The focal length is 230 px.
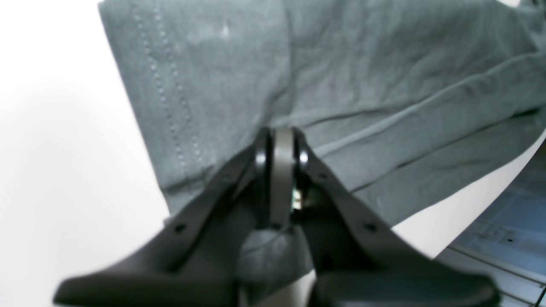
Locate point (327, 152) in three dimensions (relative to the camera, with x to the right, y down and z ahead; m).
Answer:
(0.030, -0.002, 0.141)

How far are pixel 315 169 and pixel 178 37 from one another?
7.9 centimetres

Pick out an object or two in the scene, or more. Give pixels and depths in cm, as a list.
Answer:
- T-shirt [362,73]: 14.7 cm

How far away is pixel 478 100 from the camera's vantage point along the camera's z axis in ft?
0.641

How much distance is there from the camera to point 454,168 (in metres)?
0.197

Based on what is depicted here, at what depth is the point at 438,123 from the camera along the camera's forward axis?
0.180 m

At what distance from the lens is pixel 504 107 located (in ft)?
0.685

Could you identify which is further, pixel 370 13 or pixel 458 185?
pixel 458 185

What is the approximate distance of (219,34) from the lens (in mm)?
103

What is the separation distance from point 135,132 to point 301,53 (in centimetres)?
9.0

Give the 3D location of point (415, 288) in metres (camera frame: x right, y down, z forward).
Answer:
(0.025, 0.024, 0.041)

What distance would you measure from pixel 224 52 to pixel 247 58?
11mm

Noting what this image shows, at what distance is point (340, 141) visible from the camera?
0.147 meters

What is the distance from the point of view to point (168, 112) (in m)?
0.103

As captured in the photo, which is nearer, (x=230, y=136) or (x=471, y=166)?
(x=230, y=136)

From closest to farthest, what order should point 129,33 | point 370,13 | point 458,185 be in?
point 129,33 → point 370,13 → point 458,185

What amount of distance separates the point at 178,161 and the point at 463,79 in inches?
8.80

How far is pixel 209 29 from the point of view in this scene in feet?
0.331
